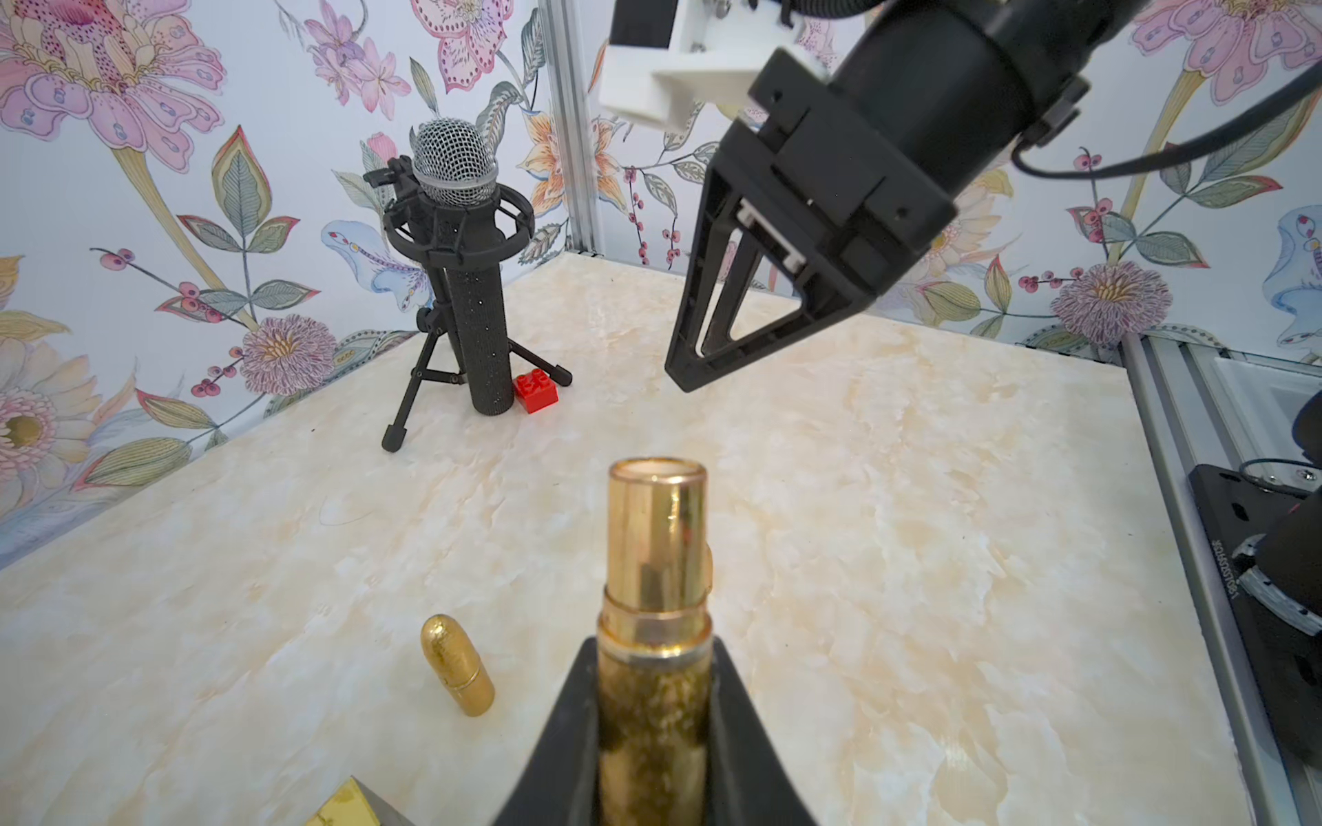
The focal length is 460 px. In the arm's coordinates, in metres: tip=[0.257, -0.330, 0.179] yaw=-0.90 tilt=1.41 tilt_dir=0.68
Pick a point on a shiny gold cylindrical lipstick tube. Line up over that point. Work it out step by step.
Shiny gold cylindrical lipstick tube: pixel (655, 645)
Going straight down, the gripper lands at: (655, 664)
Gap right in the image ≈ 0.001 m
Gap up in the image ≈ -0.010 m (as if seen from straight overhead; perspective puts the point's pixel above the landing spot)
Image right, in the arm's axes = (cos(yaw), sin(yaw)) = (cos(-0.90), sin(-0.90)) = (0.622, -0.783)
Image up, in the arm's axes = (-sin(yaw), cos(yaw)) = (0.783, 0.622)
Move = gap right × image right + gap up × image up = 0.001 × (0.622, -0.783) + (-0.010) × (0.783, 0.622) = (-0.007, -0.007) m
New position = tip + move = (0.257, -0.330) + (-0.007, -0.007) = (0.250, -0.337) m
Distance to move = √((-0.007)² + (-0.007)²) = 0.010 m
Already lined up (within 0.02 m)? 0.010 < 0.02, so yes
